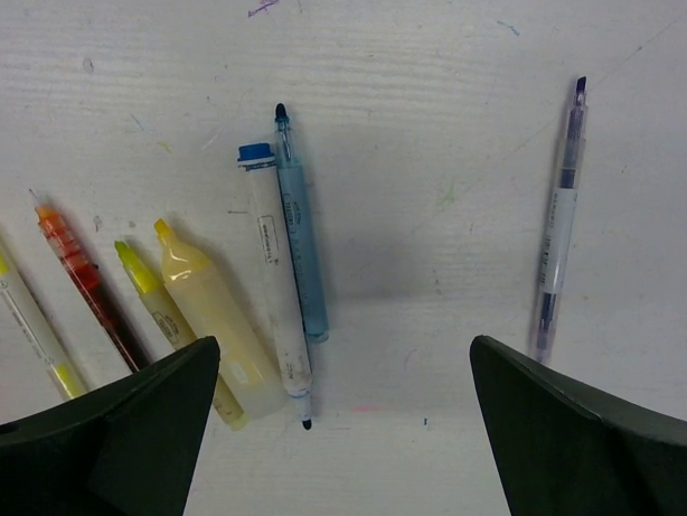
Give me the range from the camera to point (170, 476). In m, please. 0.107 m
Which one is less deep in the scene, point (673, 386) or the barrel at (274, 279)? the barrel at (274, 279)
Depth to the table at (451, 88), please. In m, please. 0.183 m
